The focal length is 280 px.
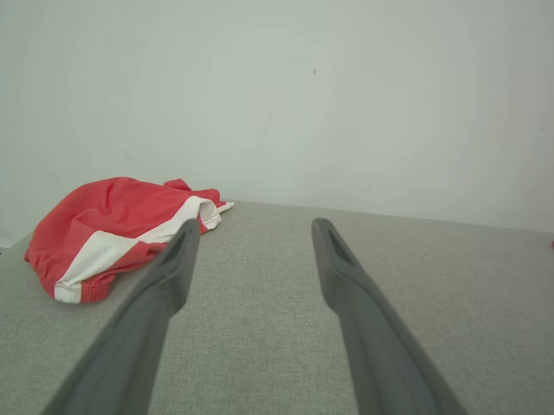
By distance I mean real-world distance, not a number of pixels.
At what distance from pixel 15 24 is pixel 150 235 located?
617 mm

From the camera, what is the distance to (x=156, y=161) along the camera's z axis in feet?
2.145

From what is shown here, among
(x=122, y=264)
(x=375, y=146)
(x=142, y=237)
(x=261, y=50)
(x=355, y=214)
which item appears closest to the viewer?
(x=122, y=264)

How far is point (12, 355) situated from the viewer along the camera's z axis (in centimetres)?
19.5

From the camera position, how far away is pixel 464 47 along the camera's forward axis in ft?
2.015

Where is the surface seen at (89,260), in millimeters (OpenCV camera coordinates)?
(-171, 48, 238)

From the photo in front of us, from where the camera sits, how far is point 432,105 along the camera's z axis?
0.652m

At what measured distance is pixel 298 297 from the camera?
0.937 feet

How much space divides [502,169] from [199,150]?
0.735 meters

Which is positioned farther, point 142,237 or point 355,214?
point 355,214

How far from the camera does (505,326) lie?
0.956ft

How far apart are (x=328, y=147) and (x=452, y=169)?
31.0 cm

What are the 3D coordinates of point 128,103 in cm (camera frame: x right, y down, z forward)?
(-33.0, -23.3, 60.6)

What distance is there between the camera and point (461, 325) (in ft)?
0.931

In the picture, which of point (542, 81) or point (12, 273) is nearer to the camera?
point (12, 273)

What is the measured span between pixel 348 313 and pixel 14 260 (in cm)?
40.4

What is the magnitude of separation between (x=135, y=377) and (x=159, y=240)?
11.56 inches

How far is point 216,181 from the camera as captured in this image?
680 millimetres

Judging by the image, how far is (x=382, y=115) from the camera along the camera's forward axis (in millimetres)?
652

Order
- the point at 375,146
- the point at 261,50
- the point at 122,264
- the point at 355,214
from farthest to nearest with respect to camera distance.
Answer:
the point at 375,146 > the point at 261,50 > the point at 355,214 > the point at 122,264

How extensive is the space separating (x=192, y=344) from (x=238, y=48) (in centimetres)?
57.5

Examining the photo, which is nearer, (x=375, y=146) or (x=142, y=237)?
(x=142, y=237)

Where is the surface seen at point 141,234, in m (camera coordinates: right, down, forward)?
(-0.166, 0.034, 0.330)
